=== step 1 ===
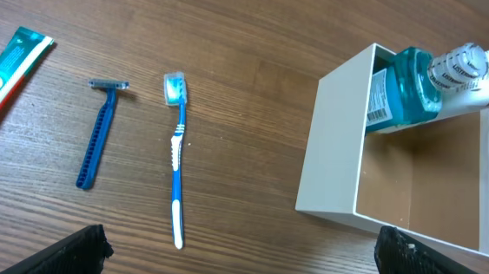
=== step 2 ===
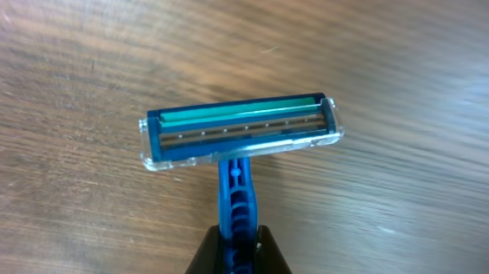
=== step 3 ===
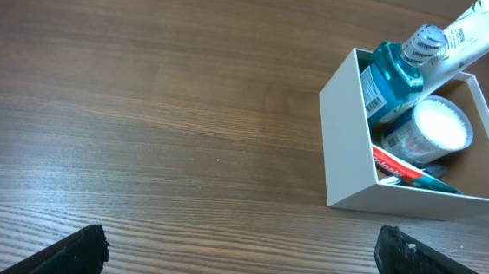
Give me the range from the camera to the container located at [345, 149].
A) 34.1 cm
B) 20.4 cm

A

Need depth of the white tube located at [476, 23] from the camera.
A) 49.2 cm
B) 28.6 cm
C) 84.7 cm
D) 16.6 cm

B

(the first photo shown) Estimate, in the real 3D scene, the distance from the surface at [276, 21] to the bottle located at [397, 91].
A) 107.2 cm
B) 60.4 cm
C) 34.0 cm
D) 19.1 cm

D

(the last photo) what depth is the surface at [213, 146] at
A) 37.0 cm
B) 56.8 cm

A

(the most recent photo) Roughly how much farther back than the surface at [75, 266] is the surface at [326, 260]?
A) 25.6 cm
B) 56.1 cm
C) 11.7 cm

A

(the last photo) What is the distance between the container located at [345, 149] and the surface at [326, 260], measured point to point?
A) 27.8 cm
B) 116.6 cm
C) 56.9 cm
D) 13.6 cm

D

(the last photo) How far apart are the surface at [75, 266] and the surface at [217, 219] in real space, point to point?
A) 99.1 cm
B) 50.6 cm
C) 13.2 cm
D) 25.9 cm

D

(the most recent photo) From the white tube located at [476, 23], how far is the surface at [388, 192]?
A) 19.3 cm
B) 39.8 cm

A

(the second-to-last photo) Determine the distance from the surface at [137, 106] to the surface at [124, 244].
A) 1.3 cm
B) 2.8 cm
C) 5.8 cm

C

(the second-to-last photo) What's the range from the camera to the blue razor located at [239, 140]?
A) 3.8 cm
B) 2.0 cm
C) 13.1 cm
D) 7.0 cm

D

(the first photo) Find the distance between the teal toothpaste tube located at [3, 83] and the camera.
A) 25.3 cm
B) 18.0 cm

A

